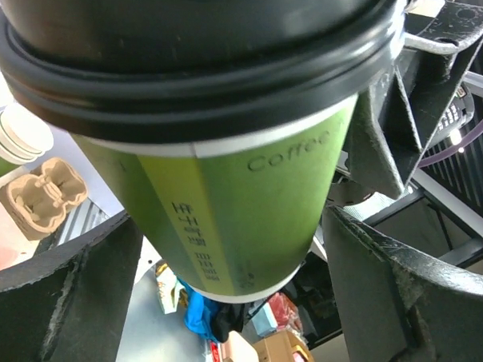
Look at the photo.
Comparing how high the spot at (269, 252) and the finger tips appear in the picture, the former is lower.
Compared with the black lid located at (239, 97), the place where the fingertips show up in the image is lower.
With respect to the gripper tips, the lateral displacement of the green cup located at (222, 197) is 0.002m left.
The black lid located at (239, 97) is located 0.096m from the end effector's fingertips.
